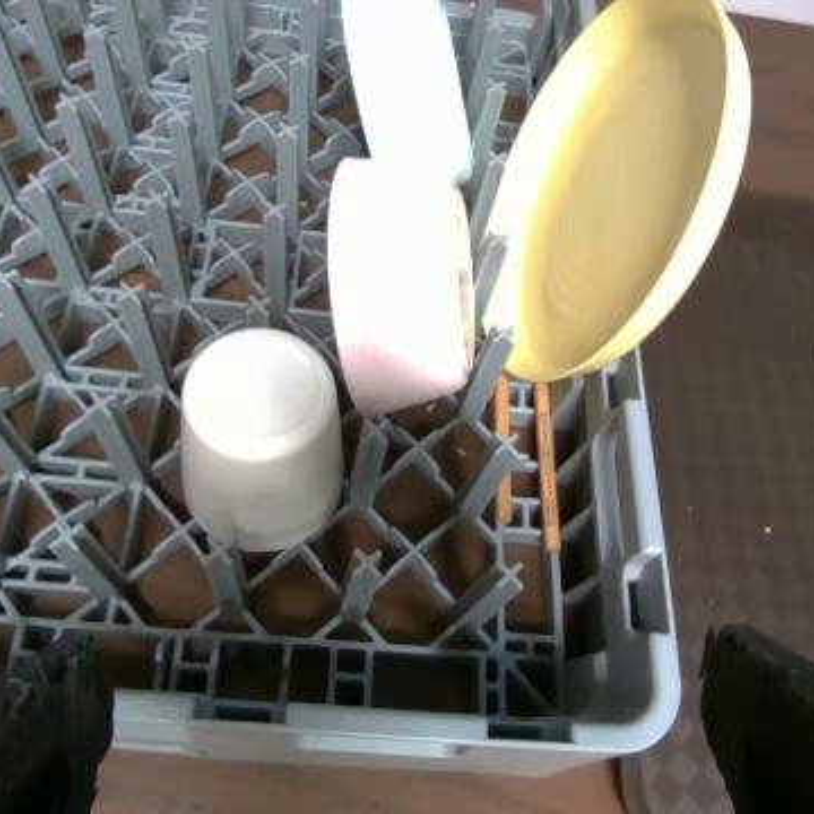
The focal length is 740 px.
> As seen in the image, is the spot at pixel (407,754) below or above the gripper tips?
below
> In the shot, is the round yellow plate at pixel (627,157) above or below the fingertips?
above
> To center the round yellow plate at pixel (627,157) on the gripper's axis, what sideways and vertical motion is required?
right 110 millimetres, then up 25 millimetres
